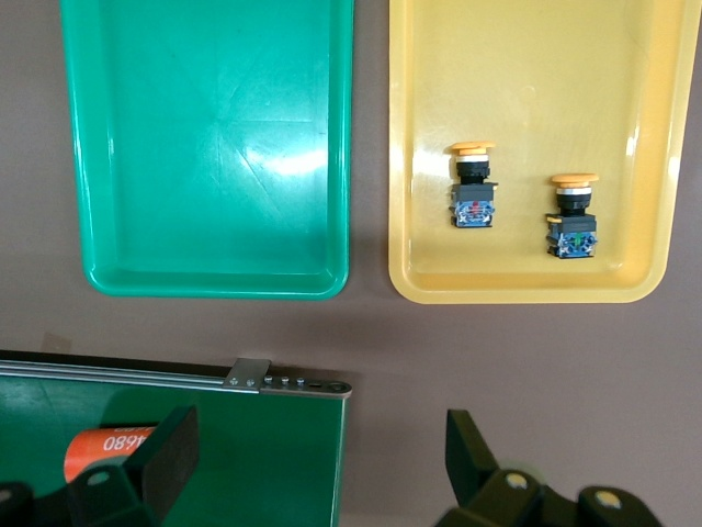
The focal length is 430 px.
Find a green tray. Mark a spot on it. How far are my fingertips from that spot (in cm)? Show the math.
Where the fingertips would meet: at (325, 419), depth ≈ 16.4 cm
Green tray: at (211, 104), depth ≈ 39.9 cm
Forward = object depth − fingertip depth = 39.9 − 16.4 = 23.5 cm
Right of the fingertips ≈ -12.4 cm
Down from the fingertips ≈ -21.1 cm
Straight-line distance = √(forward² + right² + down²) = √(23.5² + (-12.4)² + (-21.1)²) = 33.9 cm
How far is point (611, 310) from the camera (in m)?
0.434
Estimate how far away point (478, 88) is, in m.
0.396
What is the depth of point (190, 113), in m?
0.401
